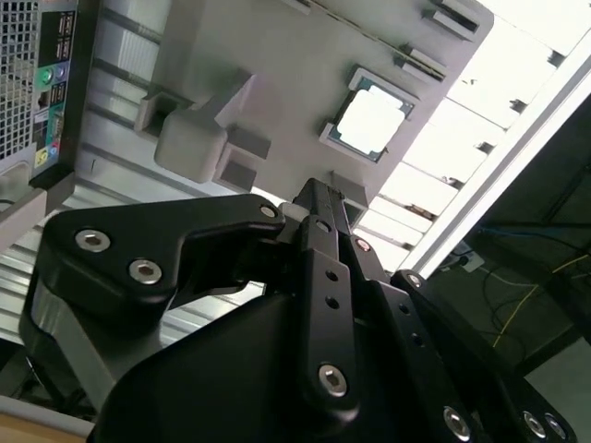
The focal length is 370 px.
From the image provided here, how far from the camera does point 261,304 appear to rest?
0.275 ft

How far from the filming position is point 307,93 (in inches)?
11.59

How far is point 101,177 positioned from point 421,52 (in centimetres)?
30.5

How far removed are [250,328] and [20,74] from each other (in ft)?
0.851

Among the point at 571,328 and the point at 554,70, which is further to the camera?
the point at 571,328

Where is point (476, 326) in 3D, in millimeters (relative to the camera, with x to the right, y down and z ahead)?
(782, 459, 1559)

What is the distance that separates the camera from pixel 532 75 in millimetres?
284

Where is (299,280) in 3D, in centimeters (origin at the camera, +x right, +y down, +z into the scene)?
(0.1, 1.5, 9.1)

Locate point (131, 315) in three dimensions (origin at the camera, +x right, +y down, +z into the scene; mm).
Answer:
(-30, 17, 66)

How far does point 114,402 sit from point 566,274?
169.1cm

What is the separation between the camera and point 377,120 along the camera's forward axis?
288 mm

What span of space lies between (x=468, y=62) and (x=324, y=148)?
0.420 feet

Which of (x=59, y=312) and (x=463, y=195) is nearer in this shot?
(x=59, y=312)

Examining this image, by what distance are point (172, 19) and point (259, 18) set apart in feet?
0.219

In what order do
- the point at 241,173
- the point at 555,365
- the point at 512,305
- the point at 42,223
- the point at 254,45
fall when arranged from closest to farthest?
the point at 254,45
the point at 241,173
the point at 42,223
the point at 512,305
the point at 555,365

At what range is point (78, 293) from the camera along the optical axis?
6.8 centimetres

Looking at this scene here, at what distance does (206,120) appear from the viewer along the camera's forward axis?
181mm

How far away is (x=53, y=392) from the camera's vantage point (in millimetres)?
1832

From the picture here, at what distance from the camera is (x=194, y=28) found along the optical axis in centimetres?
27.5

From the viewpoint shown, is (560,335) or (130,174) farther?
(560,335)

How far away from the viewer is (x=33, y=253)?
0.404 m

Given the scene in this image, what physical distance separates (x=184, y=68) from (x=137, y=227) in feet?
0.819

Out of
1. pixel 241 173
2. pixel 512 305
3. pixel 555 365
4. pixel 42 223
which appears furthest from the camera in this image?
pixel 555 365
